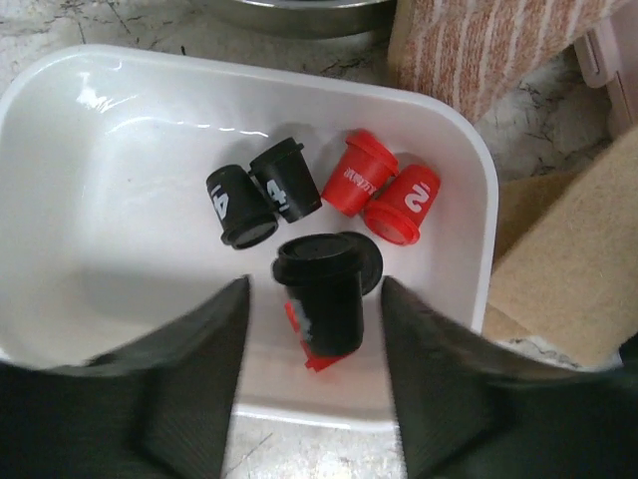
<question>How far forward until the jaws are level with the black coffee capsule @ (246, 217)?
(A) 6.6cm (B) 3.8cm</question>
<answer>A</answer>
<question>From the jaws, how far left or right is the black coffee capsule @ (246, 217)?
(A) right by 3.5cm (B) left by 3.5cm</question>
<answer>B</answer>
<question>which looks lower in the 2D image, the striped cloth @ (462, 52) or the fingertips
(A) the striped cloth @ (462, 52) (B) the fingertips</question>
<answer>B</answer>
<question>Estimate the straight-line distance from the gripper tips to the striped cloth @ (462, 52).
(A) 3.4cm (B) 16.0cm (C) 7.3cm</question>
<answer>B</answer>
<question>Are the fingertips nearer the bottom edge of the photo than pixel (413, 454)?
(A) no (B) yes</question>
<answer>A</answer>
